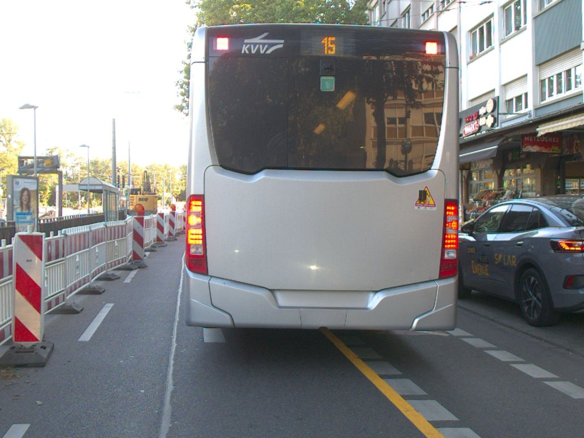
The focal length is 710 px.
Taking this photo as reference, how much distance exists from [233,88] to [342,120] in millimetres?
1007

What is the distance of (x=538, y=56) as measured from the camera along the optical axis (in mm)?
22999

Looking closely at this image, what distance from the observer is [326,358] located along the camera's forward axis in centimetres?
681

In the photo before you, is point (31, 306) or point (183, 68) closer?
point (31, 306)

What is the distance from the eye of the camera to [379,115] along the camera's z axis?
635 cm

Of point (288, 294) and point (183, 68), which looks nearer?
point (288, 294)

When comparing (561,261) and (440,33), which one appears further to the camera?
(561,261)

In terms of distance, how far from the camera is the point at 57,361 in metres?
6.74

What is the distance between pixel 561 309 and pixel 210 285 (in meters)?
4.83

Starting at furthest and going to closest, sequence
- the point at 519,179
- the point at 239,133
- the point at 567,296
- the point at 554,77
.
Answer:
the point at 519,179 > the point at 554,77 > the point at 567,296 > the point at 239,133

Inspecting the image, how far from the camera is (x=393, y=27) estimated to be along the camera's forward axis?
6511 mm

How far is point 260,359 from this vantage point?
6138 mm

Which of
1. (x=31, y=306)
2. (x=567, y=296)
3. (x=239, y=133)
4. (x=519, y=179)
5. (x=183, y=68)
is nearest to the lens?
(x=239, y=133)

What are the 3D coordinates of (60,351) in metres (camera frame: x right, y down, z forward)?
(-2.38, 1.29, 7.19)

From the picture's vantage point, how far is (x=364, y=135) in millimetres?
6326

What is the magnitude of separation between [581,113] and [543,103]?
20.6 ft

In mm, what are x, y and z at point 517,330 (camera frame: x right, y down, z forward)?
(2822, 1331, 9012)

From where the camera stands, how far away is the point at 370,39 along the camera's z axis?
6308 mm

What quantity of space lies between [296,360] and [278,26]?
114 inches

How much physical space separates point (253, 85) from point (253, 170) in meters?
0.72

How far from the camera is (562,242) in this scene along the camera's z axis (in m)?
8.67

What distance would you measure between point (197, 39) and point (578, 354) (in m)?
5.08

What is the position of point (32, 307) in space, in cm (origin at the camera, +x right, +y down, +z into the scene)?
(-254, 83, 681)
